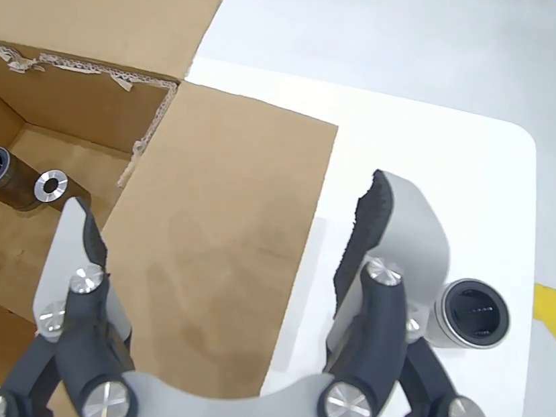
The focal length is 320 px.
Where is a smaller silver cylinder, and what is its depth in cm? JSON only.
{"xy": [469, 314], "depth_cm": 23.7}
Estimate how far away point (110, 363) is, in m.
0.07
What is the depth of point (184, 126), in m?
0.22
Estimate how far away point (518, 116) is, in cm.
104.3
